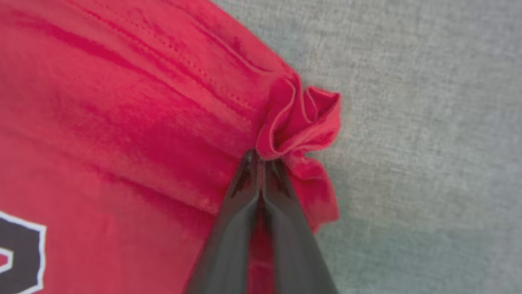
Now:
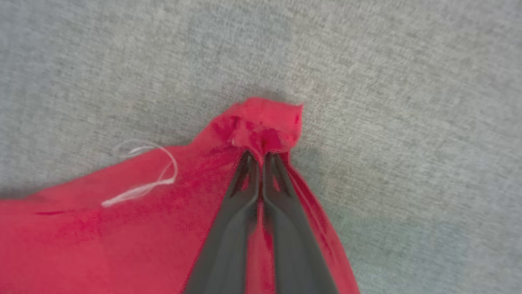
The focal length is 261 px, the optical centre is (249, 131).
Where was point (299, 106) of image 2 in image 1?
moved
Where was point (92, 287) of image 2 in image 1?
out of view
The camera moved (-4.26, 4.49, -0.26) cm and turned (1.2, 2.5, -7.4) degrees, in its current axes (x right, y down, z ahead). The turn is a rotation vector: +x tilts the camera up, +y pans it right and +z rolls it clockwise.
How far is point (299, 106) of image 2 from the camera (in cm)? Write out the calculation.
Match in image 1: it moved, so can't triangulate
Estimated depth ≈ 8.9 cm
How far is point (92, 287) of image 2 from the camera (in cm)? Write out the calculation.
Match in image 1: out of view, so can't triangulate
Estimated depth ≈ 10.6 cm
